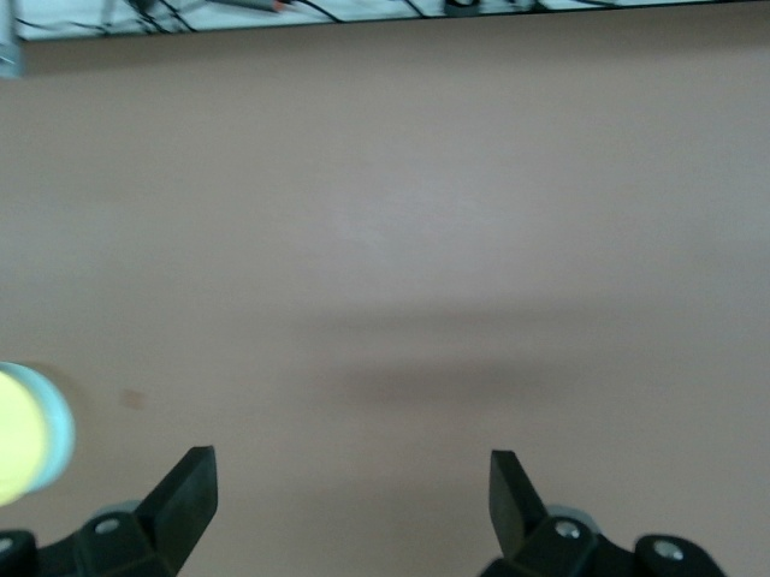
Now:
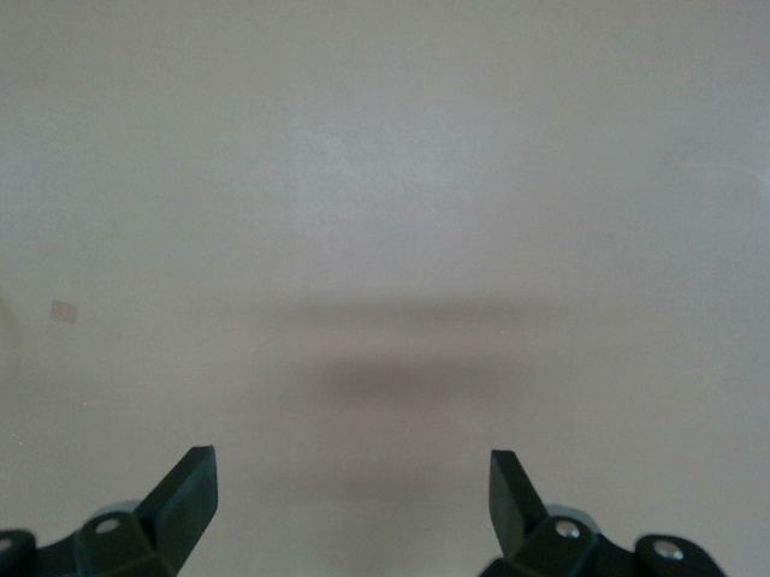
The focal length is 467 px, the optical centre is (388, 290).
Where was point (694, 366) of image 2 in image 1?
[740, 438]
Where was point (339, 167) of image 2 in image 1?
[377, 258]
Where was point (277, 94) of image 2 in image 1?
[318, 194]
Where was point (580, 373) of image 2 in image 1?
[621, 447]
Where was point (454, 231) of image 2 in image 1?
[488, 313]
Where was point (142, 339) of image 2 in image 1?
[199, 421]
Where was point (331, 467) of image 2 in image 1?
[378, 542]
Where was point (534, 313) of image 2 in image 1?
[571, 389]
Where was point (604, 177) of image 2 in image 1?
[633, 256]
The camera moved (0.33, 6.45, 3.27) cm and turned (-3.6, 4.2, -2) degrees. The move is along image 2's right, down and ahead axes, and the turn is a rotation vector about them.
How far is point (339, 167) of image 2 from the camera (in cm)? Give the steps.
Same point in image 1: (377, 258)
Lens distortion: small
With the camera's turn undone = (377, 258) rotated by (3.6, -4.2, 2) degrees = (344, 227)
Parallax in y = 227 − 167 = 60 px
Pixels from centre = 227 − 290 = -63 px
Depth = (focal length × move down − pixels from centre × move ahead) / parallax = (467 × 6.45 − (-63) × 3.27) / 60 = (3012.15 − (-206.01)) / 60 = 3218.16 / 60 = 53.6 cm
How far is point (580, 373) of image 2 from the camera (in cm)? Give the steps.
Same point in image 1: (621, 447)
Lens distortion: small
With the camera's turn undone = (621, 447) rotated by (3.6, -4.2, 2) degrees = (571, 418)
Parallax in y = 418 − 373 = 45 px
Pixels from centre = 418 − 290 = 128 px
Depth = (focal length × move down − pixels from centre × move ahead) / parallax = (467 × 6.45 − 128 × 3.27) / 45 = (3012.15 − 418.56) / 45 = 2593.59 / 45 = 57.6 cm
